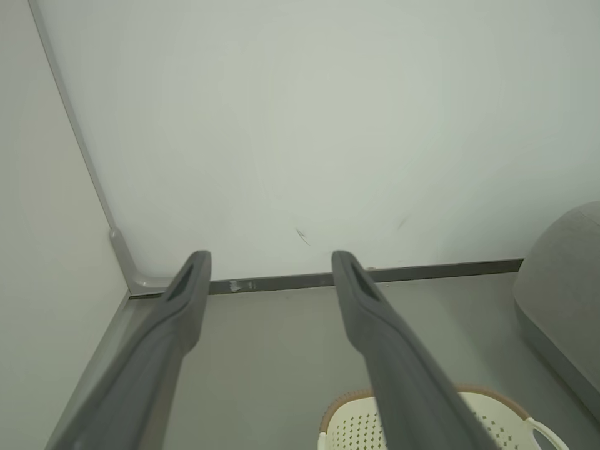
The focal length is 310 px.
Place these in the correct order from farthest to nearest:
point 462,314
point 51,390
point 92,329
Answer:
point 462,314 > point 92,329 > point 51,390

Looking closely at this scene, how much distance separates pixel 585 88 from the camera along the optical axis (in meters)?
0.726

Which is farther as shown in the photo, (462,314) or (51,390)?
(462,314)

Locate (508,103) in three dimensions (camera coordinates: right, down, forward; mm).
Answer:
(484, -283, 732)

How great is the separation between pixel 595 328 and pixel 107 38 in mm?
1075

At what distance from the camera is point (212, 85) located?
672 millimetres

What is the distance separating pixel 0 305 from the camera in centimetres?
41.3

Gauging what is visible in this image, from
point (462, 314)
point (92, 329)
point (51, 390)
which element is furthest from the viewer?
point (462, 314)

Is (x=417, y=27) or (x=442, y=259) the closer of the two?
(x=417, y=27)

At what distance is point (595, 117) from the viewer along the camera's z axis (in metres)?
0.763

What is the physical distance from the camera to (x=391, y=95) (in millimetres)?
708

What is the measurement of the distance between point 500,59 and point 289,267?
714 mm

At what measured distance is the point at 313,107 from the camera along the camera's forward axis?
0.708 metres

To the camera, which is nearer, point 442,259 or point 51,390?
point 51,390

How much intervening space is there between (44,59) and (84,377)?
2.233 ft

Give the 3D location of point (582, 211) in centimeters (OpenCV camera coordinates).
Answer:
(52.7, -2.5, 58.0)

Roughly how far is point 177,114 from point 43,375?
0.590 meters

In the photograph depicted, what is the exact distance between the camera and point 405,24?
0.643 meters

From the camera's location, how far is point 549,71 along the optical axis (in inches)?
27.74

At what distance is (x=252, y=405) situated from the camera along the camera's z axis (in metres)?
0.615

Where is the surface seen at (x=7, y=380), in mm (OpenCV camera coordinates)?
(-448, 239, 401)

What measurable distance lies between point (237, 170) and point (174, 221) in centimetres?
23.1

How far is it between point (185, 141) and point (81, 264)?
0.368m
